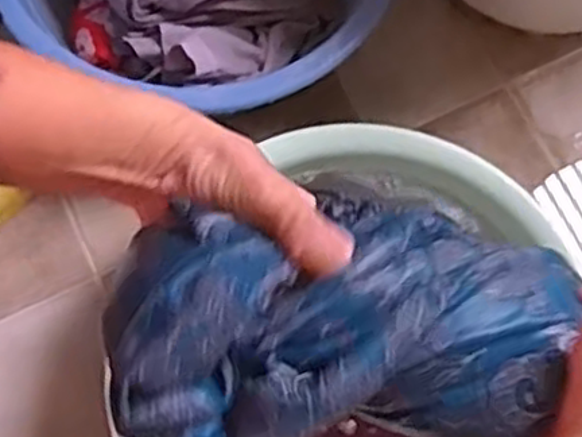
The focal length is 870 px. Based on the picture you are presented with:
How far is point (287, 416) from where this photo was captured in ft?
0.976

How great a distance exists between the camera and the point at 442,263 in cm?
32.4

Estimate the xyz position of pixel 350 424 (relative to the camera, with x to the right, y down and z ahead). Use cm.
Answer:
(4.8, 16.3, 69.8)

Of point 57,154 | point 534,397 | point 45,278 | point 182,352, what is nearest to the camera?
point 182,352

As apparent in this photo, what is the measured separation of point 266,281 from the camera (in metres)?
0.303

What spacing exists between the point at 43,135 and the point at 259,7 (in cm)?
42.1

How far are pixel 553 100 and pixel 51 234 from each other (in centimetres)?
51.8

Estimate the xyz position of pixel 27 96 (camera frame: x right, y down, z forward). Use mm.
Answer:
(-107, -50, 353)

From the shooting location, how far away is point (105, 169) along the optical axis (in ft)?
1.208

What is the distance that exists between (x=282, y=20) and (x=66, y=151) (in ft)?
1.395

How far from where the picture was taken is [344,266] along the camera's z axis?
0.306 m

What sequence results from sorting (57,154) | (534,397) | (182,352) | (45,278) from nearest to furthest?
1. (182,352)
2. (534,397)
3. (57,154)
4. (45,278)

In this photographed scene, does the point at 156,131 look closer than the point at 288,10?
Yes

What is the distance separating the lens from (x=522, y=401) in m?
0.327

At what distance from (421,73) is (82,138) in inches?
23.15

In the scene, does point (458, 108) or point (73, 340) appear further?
point (458, 108)

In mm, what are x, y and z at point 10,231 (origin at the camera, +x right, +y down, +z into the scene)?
(-266, 12, 829)

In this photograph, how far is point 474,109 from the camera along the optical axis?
88.4cm

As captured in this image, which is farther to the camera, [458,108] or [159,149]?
[458,108]

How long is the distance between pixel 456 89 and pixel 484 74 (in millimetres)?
34

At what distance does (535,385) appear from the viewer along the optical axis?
1.075 feet

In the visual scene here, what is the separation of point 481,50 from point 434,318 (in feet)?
2.088

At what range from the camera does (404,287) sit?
1.036 ft
